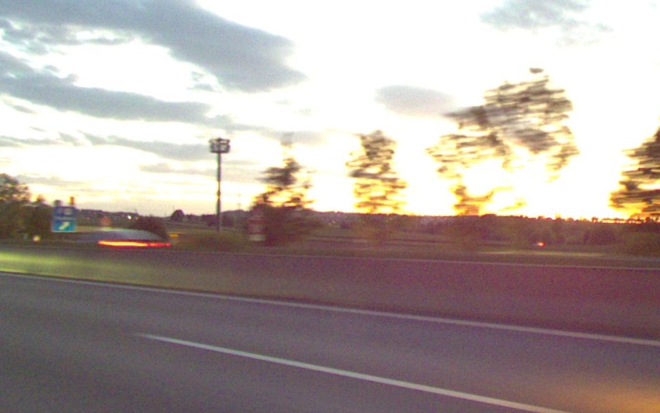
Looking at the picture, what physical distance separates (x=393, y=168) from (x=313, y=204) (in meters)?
8.13

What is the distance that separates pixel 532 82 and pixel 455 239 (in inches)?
361

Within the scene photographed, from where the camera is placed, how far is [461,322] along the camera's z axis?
36.1 feet

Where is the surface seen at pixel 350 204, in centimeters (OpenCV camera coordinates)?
(131, -13, 4620)

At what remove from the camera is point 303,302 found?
14.0 meters

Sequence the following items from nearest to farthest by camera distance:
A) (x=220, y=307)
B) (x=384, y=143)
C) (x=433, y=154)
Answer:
1. (x=220, y=307)
2. (x=433, y=154)
3. (x=384, y=143)

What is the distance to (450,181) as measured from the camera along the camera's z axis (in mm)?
38988

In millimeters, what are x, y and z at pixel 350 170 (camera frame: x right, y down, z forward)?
(1267, -2127, 45393)

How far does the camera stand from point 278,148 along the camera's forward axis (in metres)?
51.5

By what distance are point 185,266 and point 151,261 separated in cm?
159

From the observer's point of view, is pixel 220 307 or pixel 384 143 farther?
pixel 384 143

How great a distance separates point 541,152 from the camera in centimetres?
3535

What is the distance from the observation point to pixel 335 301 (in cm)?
1343

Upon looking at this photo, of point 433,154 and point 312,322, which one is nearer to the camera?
point 312,322

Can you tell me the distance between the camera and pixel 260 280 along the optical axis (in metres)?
15.4

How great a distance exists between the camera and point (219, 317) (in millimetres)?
12467

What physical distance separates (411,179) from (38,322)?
3423 cm

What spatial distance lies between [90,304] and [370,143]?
2995 cm

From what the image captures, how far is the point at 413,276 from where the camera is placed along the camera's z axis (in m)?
12.3

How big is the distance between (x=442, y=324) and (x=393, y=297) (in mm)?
1689

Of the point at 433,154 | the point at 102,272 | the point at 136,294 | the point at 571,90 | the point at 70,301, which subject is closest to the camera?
the point at 70,301

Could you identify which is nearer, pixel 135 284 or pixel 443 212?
pixel 135 284

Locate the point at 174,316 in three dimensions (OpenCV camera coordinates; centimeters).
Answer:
(-253, 175, 1251)
